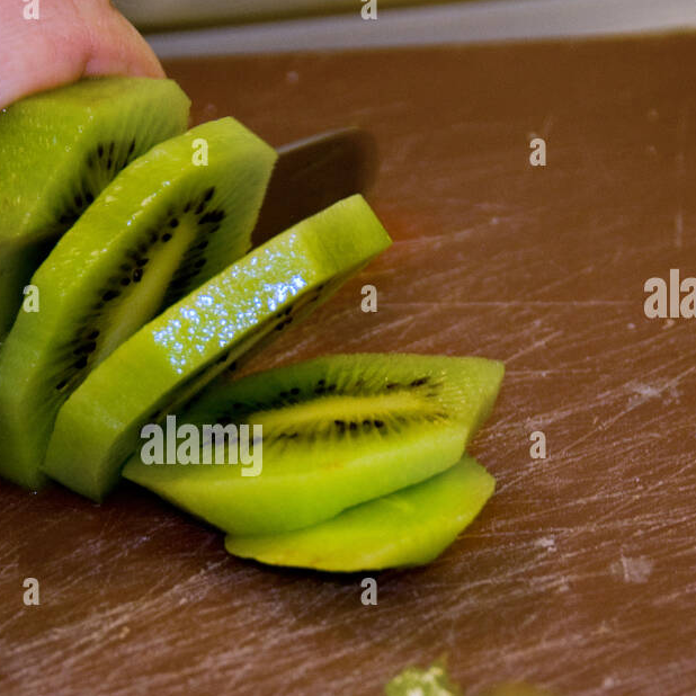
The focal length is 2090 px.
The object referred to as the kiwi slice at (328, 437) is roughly 49 millimetres long.
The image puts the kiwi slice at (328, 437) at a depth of 269 millimetres.
